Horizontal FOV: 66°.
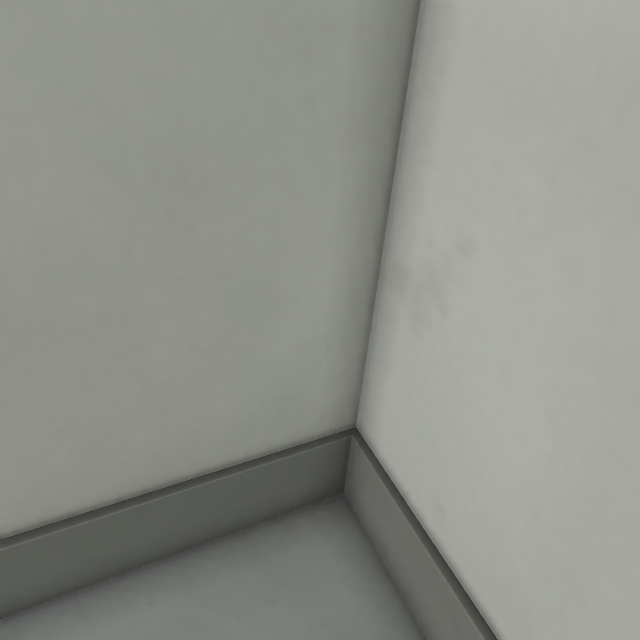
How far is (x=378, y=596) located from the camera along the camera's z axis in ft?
1.462

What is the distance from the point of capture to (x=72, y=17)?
0.222 metres

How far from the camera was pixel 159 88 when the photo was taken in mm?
253

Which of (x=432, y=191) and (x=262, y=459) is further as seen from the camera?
(x=262, y=459)

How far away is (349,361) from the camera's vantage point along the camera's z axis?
0.432 meters

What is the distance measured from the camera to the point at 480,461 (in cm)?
31.9

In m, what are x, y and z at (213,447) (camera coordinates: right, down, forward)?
(-0.090, 0.108, 0.420)

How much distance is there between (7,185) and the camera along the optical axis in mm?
248

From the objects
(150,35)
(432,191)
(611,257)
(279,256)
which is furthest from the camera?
(279,256)

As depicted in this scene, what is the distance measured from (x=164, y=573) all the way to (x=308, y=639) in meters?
0.142

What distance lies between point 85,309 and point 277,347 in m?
0.142

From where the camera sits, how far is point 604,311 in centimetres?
21.7

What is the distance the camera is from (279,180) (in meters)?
0.309

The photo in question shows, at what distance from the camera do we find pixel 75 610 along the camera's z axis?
0.421 metres

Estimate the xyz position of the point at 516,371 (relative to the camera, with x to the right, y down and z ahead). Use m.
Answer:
(0.108, 0.028, 0.273)

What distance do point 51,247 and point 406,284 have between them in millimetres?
227

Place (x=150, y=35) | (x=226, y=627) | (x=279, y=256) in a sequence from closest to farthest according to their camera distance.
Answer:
1. (x=150, y=35)
2. (x=279, y=256)
3. (x=226, y=627)

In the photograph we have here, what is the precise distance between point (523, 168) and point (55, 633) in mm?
486

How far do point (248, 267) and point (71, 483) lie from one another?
216mm

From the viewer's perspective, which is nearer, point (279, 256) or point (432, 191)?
point (432, 191)

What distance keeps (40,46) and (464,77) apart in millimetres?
208

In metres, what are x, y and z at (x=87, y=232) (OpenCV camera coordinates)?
(-0.130, -0.049, 0.277)
